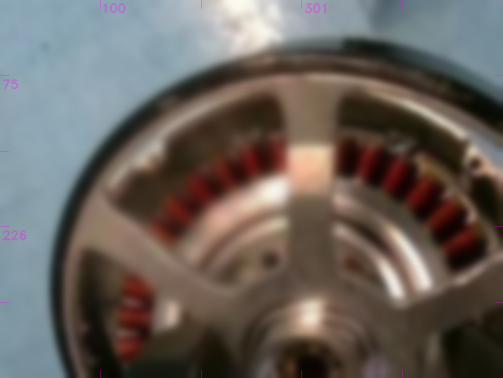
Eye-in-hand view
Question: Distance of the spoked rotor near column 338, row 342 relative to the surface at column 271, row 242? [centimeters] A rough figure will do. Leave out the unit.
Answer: 2

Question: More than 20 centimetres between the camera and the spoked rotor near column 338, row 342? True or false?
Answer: False

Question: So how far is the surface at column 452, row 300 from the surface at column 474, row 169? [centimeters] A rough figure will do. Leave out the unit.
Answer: 2

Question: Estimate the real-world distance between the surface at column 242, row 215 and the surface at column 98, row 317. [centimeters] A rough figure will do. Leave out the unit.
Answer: 3

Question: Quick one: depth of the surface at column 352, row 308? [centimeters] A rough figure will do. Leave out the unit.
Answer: 10

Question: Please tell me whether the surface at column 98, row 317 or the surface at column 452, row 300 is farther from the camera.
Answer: surface at column 98, row 317

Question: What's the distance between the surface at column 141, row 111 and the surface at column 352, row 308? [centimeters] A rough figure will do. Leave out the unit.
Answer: 4

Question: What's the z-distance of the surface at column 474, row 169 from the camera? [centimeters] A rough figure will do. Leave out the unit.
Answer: 11

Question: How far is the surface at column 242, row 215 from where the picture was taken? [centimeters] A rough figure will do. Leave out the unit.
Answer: 11

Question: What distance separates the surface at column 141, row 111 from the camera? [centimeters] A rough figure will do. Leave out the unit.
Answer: 11

